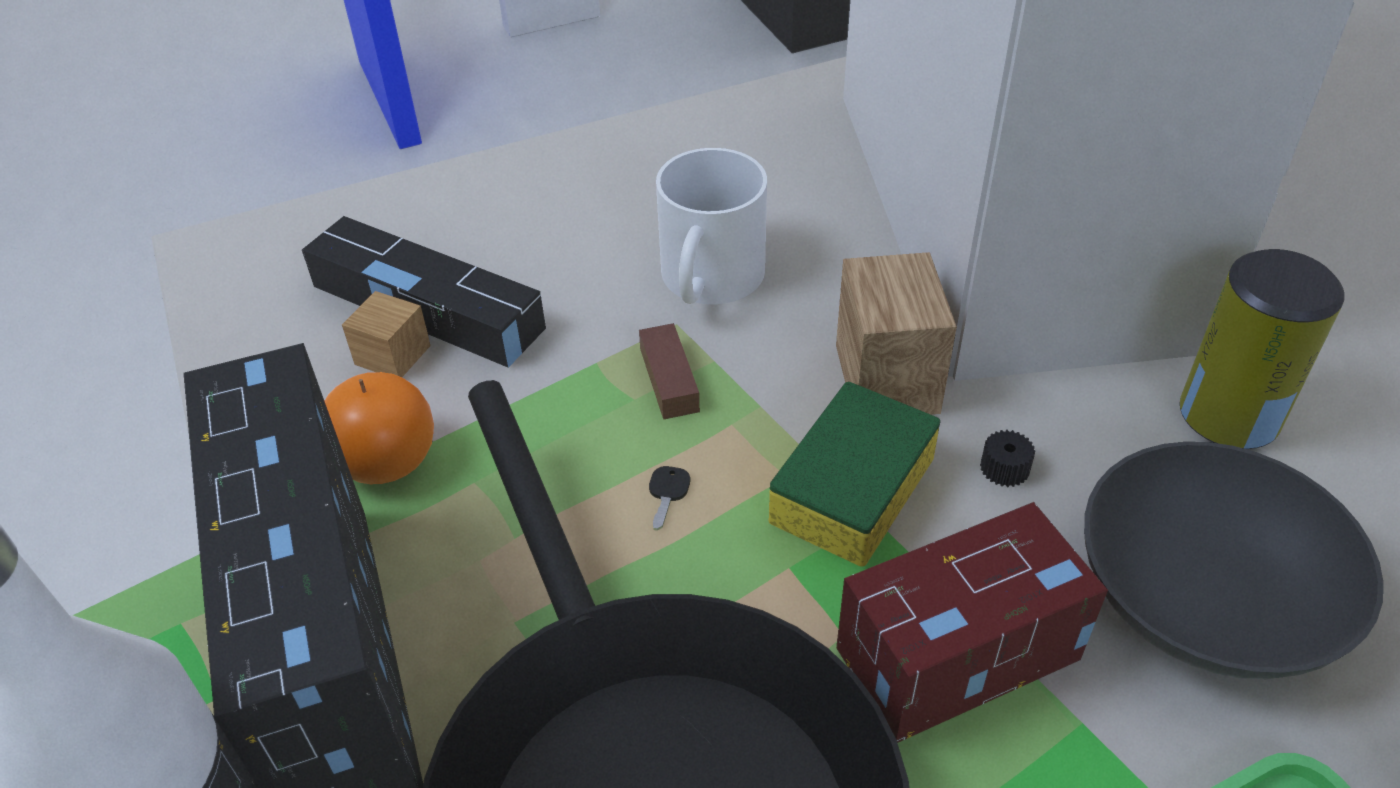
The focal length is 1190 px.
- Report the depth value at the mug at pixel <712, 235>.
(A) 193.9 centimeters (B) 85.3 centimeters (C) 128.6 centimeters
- (B)
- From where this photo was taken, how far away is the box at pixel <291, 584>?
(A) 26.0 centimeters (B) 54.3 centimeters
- (B)
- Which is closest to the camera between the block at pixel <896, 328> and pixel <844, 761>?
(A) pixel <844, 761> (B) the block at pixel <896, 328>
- (A)
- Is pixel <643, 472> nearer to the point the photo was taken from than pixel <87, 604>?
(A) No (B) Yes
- (B)
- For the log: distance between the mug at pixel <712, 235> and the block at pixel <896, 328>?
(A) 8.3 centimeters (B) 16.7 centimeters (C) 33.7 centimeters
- (B)
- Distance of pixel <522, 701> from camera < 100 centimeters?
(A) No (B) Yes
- (B)
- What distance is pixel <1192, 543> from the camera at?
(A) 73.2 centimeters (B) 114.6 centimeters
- (A)
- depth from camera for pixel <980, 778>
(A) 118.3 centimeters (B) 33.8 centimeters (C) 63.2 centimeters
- (C)
